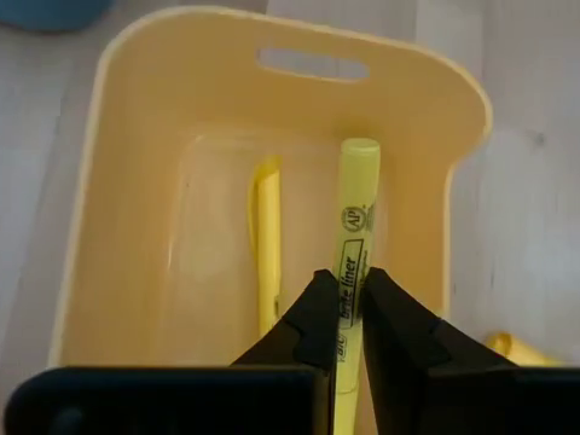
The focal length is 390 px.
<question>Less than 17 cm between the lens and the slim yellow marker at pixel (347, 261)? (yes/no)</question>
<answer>Yes</answer>
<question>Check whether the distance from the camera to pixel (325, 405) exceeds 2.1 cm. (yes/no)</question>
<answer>Yes</answer>
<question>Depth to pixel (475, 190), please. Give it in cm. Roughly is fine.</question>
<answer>I'd estimate 23 cm.</answer>
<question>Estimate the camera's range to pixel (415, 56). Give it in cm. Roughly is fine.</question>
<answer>15 cm or so.</answer>
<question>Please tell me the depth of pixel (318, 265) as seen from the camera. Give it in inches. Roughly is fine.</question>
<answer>It's 8 in away.</answer>
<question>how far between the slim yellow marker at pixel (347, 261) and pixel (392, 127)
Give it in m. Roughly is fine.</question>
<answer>Around 0.12 m, point to point.</answer>
